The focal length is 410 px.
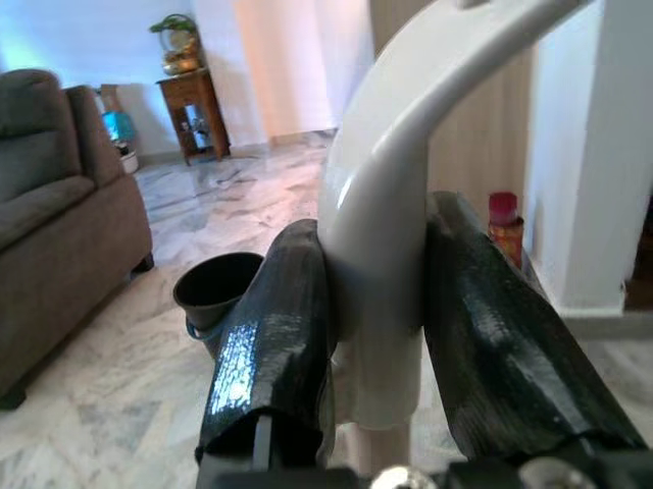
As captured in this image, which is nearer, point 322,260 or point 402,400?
point 322,260

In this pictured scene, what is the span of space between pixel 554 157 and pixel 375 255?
113.0 cm

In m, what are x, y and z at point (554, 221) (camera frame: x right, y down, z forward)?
(0.583, -0.046, 1.054)

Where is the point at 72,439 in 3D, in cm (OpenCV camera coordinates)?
(-68.1, 53.7, 110.7)

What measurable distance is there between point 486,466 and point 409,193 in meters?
0.066

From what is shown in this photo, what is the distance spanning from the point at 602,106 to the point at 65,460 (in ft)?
4.905

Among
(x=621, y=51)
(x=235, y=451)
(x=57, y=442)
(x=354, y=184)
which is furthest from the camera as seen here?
(x=57, y=442)

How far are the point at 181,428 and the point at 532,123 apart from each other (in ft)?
4.192

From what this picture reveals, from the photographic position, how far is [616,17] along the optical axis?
77.6 centimetres

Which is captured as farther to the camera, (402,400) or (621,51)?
(621,51)

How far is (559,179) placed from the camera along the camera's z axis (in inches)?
39.75

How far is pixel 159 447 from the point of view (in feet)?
3.381

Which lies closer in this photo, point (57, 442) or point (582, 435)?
point (582, 435)

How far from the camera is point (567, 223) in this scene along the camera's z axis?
3.195 ft

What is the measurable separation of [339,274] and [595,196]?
3.326 ft

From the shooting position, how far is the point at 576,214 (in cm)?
92.9

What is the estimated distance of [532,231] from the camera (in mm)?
1243

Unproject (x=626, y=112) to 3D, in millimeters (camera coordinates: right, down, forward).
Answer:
(604, -256, 830)

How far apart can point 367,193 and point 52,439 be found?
140.6cm

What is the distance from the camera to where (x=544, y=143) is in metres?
1.100

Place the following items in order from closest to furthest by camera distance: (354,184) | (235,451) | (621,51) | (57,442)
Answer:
(354,184), (235,451), (621,51), (57,442)

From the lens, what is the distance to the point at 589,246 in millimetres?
951

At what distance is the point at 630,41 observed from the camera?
0.786 metres
